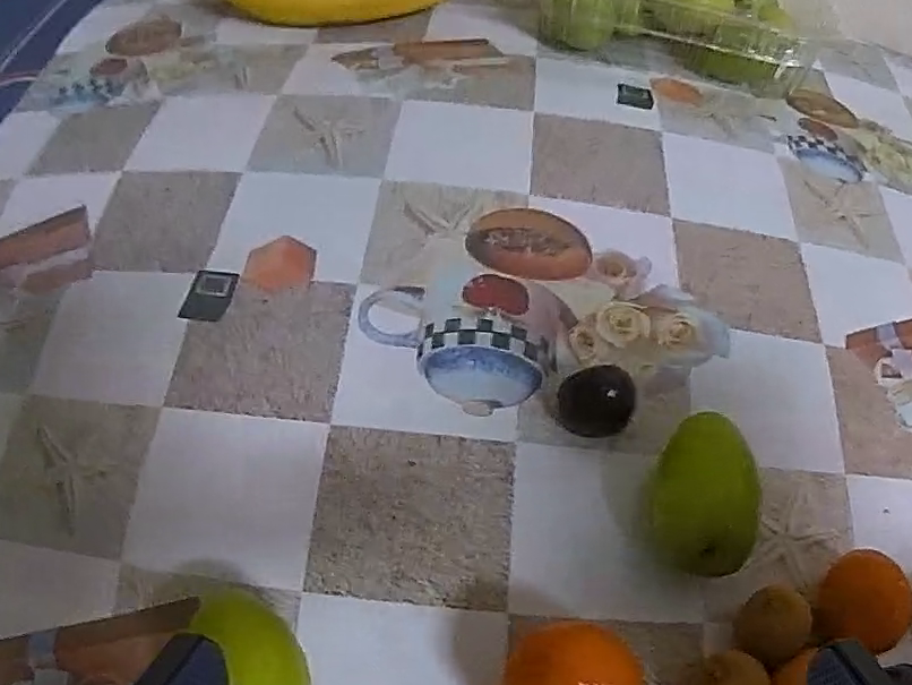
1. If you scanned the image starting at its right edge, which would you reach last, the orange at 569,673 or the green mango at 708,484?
The orange.
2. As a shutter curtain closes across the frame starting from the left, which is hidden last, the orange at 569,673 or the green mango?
The green mango.
